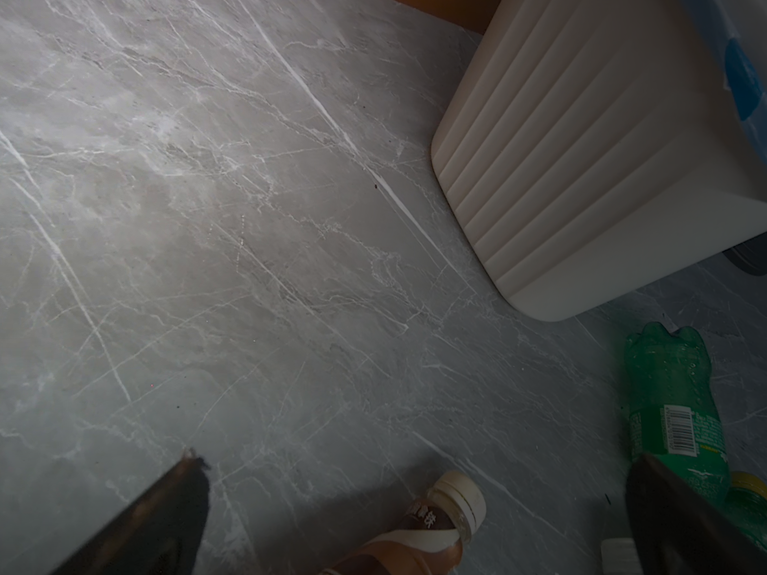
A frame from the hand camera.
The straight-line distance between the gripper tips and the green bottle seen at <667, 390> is 30.4 cm.
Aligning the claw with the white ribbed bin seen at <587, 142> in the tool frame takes 9.8 cm to the right and 2.0 cm up.
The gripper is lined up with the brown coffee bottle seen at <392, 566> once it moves 1.1 cm to the left and 14.1 cm down.
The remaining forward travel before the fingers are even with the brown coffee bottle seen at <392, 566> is 5.9 cm.
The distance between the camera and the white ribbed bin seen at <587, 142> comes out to 24.8 cm.
